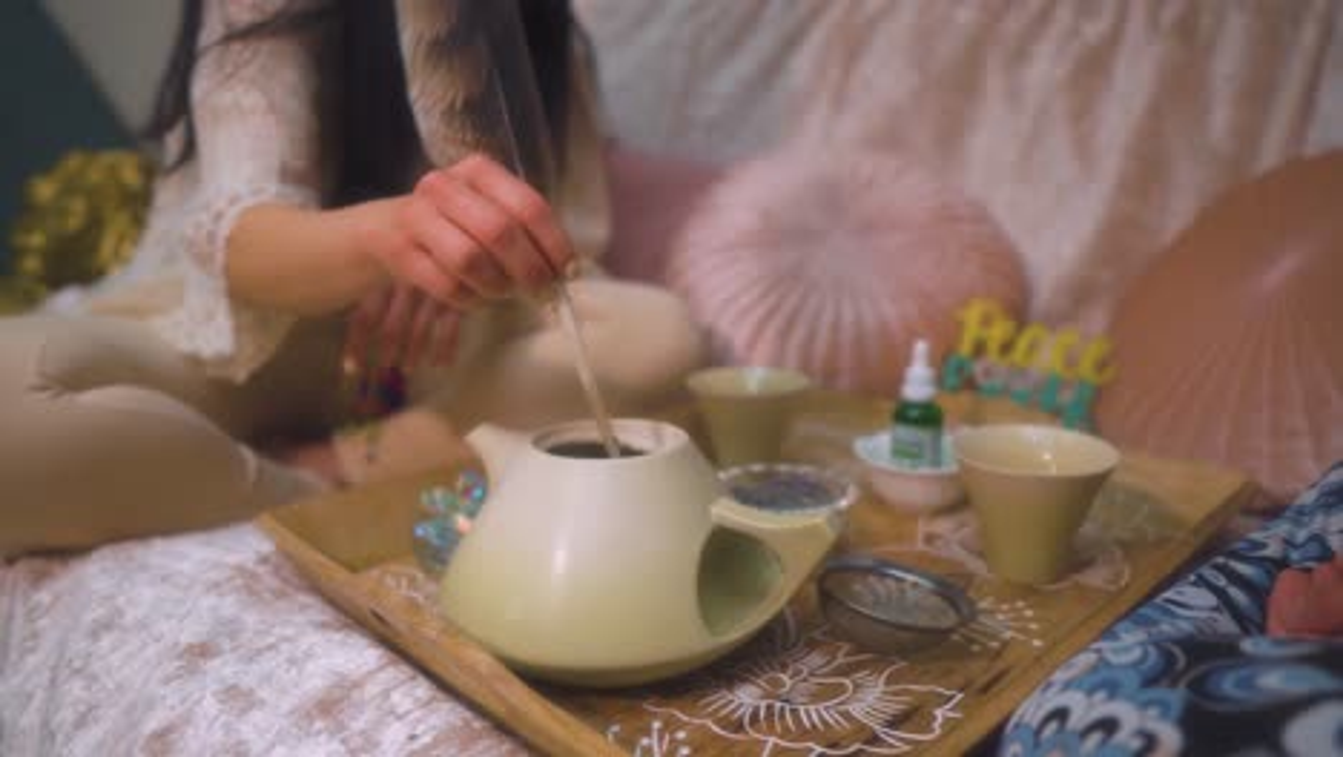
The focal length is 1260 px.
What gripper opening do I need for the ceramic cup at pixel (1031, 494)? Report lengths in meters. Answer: 0.088 m.
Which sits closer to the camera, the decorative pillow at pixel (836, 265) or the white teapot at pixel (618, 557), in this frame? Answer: The white teapot.
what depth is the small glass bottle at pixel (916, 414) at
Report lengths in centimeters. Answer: 82.3 cm.
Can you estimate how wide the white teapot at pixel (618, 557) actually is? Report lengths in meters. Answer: 0.170 m.
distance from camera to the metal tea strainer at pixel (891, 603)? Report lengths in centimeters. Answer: 66.9 cm.
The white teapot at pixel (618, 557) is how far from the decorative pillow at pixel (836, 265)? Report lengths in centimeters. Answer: 60.0 cm.
